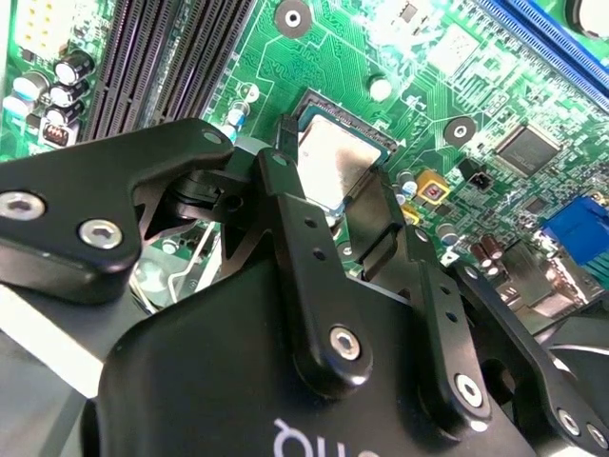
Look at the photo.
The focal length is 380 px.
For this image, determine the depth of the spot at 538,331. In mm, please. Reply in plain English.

The depth of the spot at 538,331 is 144 mm.

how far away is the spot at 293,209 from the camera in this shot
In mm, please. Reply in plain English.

In this image, the depth of the spot at 293,209 is roughly 93 mm.

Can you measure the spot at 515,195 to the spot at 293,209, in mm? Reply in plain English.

The spot at 515,195 and the spot at 293,209 are 120 mm apart.

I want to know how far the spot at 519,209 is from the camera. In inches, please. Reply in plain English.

From the viewpoint of this photo, the spot at 519,209 is 6.7 in away.

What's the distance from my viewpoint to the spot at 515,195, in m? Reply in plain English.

The estimated depth of the spot at 515,195 from the camera is 0.164 m.

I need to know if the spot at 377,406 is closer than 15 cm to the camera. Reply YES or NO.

YES

